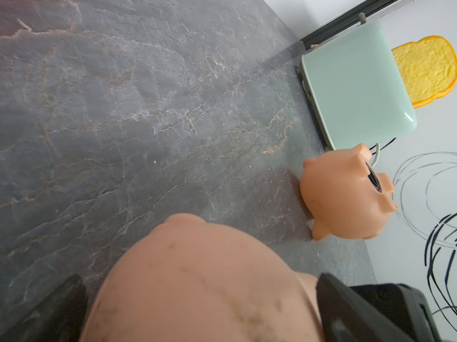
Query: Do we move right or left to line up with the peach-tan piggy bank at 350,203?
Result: right
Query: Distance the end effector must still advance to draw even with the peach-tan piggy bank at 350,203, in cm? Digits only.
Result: 17.1
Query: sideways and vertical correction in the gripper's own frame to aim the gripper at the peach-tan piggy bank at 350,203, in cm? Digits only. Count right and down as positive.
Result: 19.0, 10.7
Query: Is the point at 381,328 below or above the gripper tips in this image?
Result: below
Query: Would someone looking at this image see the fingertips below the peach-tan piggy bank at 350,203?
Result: yes
